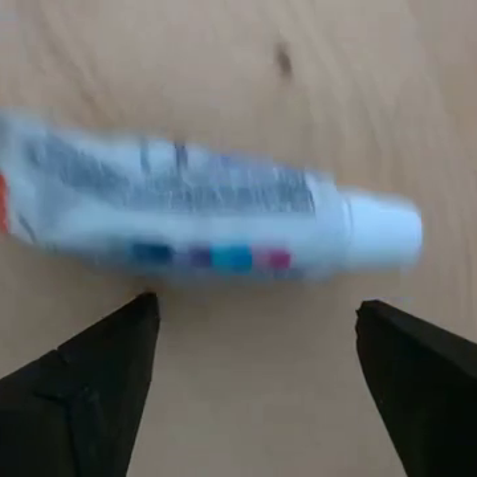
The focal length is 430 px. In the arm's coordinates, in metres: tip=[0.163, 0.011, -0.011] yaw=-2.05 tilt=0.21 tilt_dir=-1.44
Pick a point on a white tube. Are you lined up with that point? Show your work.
White tube: at (182, 206)
Going straight down, the gripper lands at: (248, 305)
Gap right in the picture: about -0.018 m
Gap up in the picture: about 0.029 m
Picture right, in the arm's axes = (cos(yaw), sin(yaw)) = (cos(-2.05), sin(-2.05)) = (-0.461, -0.887)
Picture up, in the arm's axes = (-sin(yaw), cos(yaw)) = (0.887, -0.461)
Move = gap right * picture right + gap up * picture up = -0.018 * (-0.461, -0.887) + 0.029 * (0.887, -0.461) = (0.034, 0.003) m
Goal = tip + move = (0.163, 0.011) + (0.034, 0.003) = (0.197, 0.014) m
Length of the move = sqrt(0.034^2 + 0.003^2) = 0.034 m
Lined up (within 0.02 m)? 0.034 >= 0.02, so no
